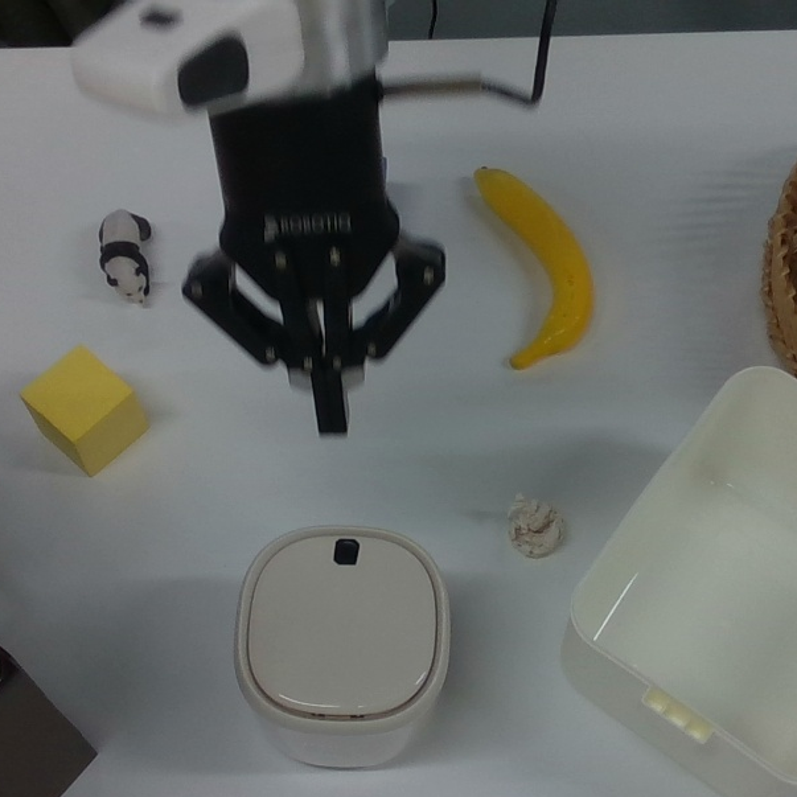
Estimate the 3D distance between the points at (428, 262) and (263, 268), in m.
0.077
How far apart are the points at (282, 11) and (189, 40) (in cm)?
3.8
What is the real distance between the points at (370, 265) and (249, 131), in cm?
8.8
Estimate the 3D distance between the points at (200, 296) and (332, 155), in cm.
10.3
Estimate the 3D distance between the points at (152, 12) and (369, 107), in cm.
9.5
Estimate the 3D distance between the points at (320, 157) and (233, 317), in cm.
10.1
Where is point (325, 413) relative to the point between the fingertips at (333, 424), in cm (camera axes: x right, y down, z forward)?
-0.3, -0.5, -1.4
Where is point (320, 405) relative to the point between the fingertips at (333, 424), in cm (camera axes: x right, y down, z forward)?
-0.5, -0.9, -1.9
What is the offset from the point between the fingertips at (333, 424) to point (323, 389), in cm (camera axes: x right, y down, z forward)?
-0.4, -1.7, -2.3
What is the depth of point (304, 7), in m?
0.451
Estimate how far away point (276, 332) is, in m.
0.580
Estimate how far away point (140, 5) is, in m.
0.466
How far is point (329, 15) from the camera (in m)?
0.456
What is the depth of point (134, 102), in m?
0.441
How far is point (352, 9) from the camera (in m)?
0.462
